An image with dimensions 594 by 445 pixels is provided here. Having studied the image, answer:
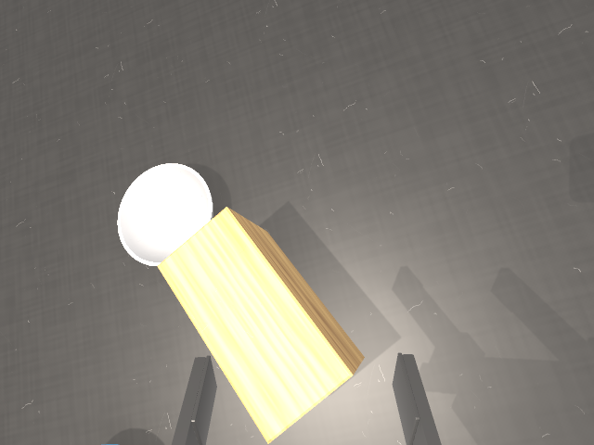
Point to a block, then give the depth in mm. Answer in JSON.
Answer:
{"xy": [260, 321], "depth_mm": 223}

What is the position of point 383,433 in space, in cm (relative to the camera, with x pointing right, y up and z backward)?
(6.2, -15.0, -27.2)

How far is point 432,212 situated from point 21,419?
40.3 centimetres

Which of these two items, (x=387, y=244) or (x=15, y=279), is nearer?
(x=387, y=244)

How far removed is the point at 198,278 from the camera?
239 mm

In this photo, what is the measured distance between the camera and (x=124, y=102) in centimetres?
39.8

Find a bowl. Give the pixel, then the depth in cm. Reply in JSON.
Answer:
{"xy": [162, 211], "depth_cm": 35.2}

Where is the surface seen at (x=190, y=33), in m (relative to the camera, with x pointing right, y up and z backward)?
(-0.110, 0.196, -0.396)

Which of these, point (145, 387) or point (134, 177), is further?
point (134, 177)

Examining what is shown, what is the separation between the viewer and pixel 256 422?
21.1 cm

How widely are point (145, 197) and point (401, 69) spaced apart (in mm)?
253

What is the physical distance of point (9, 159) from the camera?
420 mm

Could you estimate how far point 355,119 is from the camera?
1.083 feet

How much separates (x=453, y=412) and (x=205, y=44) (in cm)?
39.3

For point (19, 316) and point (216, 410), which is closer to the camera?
point (216, 410)

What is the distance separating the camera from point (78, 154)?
15.65 inches

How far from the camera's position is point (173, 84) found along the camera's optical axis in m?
0.387

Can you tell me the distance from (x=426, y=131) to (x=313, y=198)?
0.108 metres

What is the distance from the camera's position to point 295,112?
0.346 m
